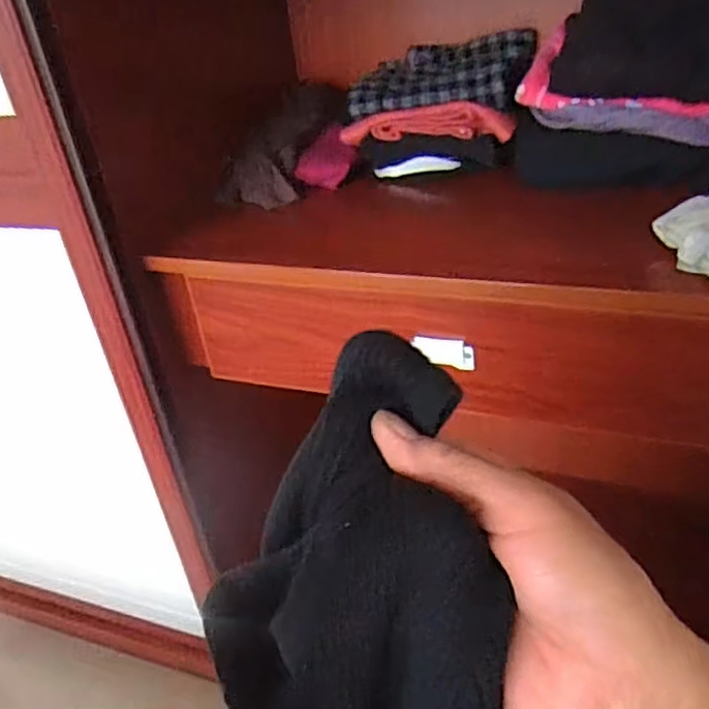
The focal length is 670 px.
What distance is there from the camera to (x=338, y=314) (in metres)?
0.848

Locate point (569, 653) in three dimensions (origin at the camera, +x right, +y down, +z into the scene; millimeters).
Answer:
(66, 92, 206)

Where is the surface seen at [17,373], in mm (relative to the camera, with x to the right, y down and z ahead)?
(-765, 43, 1517)

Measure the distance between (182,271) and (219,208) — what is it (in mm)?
161

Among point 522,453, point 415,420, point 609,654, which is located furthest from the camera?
point 522,453

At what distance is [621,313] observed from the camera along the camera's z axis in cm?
74.7

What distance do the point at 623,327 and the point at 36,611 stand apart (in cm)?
142.8

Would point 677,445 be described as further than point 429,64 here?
No

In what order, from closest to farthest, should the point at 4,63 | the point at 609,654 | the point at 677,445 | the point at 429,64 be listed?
the point at 609,654, the point at 4,63, the point at 677,445, the point at 429,64

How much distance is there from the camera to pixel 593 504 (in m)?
0.834

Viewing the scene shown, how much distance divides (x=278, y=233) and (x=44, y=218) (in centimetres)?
35.1

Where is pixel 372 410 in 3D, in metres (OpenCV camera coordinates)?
(0.006, 0.020, 0.237)

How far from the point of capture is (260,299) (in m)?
0.857

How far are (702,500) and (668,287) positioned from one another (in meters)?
0.241

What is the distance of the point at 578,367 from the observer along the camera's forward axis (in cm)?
80.9

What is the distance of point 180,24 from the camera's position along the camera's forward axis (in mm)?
877

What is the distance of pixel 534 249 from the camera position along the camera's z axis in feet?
3.168

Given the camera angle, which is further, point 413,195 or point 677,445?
point 413,195

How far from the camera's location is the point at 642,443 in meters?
0.779

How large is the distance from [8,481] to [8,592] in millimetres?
251

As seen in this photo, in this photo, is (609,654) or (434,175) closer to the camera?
(609,654)

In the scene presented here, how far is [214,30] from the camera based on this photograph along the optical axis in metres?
0.899

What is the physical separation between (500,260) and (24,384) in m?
1.129
